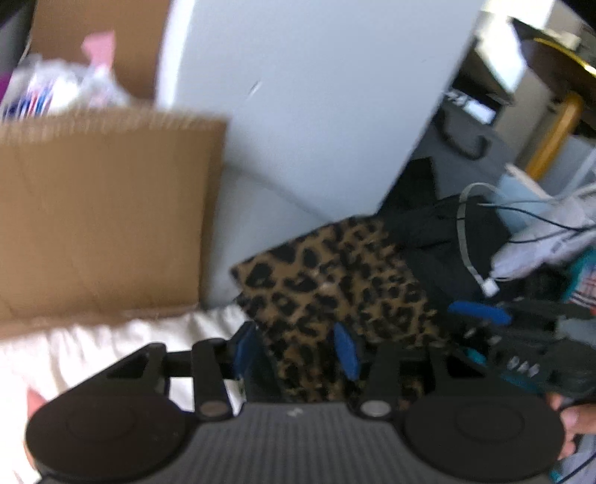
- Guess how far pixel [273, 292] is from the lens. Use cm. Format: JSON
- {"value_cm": 21.6}
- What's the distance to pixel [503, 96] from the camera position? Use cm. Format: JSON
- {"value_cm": 38.1}
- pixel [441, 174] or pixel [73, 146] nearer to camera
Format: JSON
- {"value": "pixel [73, 146]"}
